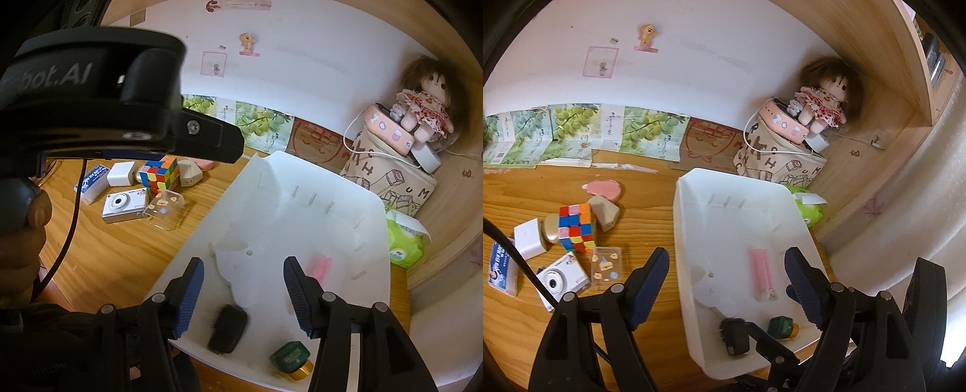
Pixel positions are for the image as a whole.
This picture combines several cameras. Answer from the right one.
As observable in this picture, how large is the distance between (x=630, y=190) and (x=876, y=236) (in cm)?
55.7

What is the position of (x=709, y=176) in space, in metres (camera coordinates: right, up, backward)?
(-0.029, 0.044, -0.331)

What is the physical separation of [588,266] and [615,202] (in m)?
0.129

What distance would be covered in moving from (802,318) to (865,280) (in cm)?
20.0

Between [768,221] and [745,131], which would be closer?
[768,221]

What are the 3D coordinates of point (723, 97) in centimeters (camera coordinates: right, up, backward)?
(-0.4, 24.2, -38.3)

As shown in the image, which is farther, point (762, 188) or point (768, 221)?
point (768, 221)

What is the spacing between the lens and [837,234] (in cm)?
43.5

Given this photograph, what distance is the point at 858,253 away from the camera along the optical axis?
0.366 metres

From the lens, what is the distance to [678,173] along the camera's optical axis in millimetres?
414

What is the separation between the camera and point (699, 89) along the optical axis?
0.354m

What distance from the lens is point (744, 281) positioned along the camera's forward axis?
0.306 meters

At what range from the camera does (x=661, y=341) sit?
19.1 centimetres

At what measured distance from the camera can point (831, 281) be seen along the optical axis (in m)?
0.396

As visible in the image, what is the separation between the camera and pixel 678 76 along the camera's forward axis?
31.6 cm

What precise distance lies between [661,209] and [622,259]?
0.123 metres

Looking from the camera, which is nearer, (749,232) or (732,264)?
(732,264)
